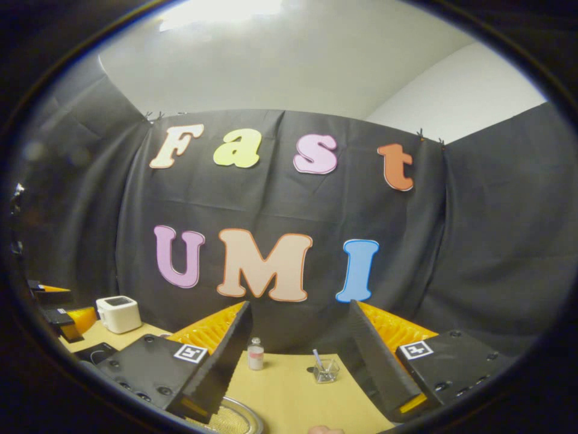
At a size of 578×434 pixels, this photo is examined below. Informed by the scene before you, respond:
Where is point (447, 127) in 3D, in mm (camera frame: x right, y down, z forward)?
(1118, -746, 888)

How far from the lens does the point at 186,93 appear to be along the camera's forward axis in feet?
5.684

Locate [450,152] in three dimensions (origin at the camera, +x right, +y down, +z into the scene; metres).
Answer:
(0.945, -0.445, 0.792)

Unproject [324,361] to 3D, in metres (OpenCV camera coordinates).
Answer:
(0.144, 0.722, 0.620)

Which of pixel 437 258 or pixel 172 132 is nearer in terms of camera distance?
pixel 437 258

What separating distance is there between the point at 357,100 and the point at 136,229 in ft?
9.019

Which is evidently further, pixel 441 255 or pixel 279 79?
pixel 279 79

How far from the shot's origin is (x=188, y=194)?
2.534 feet

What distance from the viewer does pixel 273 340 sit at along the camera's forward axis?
68.6 cm

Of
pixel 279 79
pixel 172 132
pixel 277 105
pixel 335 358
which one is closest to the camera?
pixel 335 358

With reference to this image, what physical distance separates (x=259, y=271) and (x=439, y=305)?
813mm

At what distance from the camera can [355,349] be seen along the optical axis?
66.6 cm

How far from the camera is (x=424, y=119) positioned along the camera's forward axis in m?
1.139

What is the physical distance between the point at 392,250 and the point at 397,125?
1.587 meters

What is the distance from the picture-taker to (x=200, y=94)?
5.930 feet

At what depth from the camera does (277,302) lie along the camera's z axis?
2.313 feet

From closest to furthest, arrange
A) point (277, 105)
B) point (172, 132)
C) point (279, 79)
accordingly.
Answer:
1. point (172, 132)
2. point (279, 79)
3. point (277, 105)

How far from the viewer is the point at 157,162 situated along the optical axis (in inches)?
31.28

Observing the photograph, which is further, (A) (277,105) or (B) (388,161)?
(A) (277,105)

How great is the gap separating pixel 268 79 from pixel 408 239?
2.313 meters

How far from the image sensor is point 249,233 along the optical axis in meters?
0.744

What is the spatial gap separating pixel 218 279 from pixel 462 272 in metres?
1.037

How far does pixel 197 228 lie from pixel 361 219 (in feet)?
2.245
